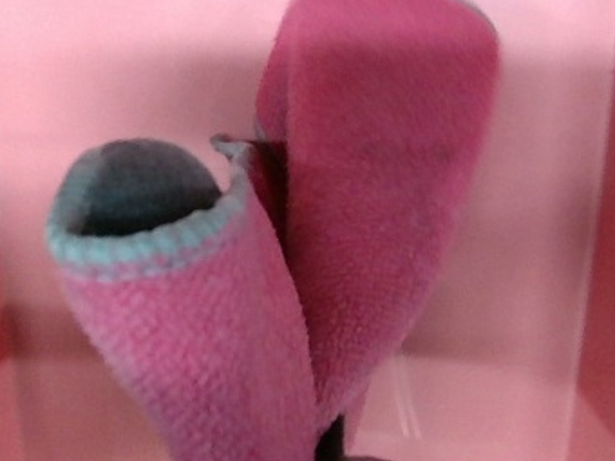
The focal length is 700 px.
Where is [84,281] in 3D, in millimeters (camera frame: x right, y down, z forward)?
(-28, 6, 91)

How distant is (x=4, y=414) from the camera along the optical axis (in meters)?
0.28

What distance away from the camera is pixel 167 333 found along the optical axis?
0.307ft

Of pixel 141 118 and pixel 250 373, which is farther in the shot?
pixel 141 118

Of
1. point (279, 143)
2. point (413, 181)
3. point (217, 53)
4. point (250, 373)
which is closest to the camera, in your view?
point (250, 373)

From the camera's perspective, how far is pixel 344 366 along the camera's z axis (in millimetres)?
146

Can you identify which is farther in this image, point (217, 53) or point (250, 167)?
point (217, 53)

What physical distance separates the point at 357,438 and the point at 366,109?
0.16 meters

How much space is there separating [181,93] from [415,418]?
15.1 centimetres

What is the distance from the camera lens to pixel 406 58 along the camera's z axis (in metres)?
0.17

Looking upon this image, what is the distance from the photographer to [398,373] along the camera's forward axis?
10.69 inches

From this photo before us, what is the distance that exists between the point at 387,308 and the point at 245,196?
60mm

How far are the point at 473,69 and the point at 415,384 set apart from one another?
5.43 inches

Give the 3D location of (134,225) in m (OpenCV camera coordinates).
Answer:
(-0.026, -0.001, 0.109)

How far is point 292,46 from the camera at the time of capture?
0.577 feet

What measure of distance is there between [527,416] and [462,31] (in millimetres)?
164

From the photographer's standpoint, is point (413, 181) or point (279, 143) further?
point (279, 143)

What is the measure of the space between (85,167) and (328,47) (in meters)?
0.08

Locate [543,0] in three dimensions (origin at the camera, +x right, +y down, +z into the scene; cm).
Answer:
(7.7, -7.5, 22.0)

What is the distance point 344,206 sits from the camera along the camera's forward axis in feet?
0.52

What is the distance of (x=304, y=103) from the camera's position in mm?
166

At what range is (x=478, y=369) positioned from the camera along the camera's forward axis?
0.27 metres

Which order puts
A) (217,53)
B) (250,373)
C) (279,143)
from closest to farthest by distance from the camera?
1. (250,373)
2. (279,143)
3. (217,53)
